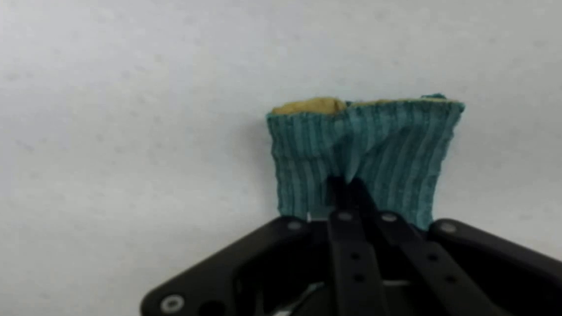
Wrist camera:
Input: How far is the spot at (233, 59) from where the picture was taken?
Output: Around 0.17 metres.
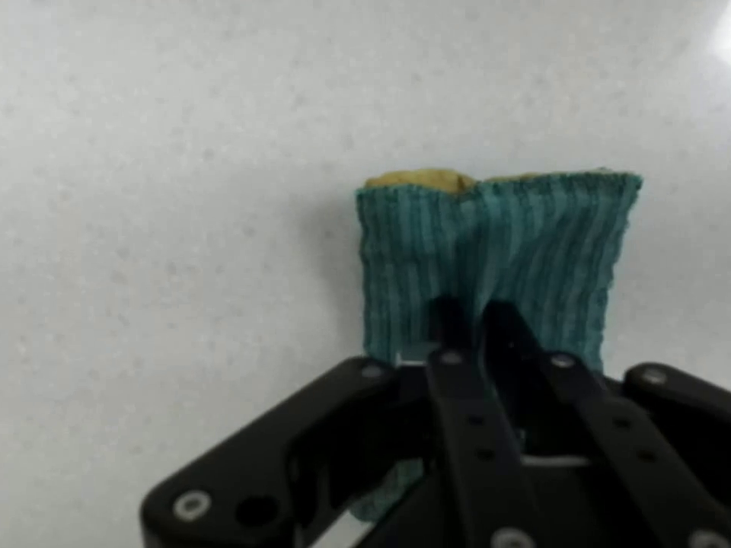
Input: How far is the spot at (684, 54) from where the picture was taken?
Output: Around 0.17 metres.
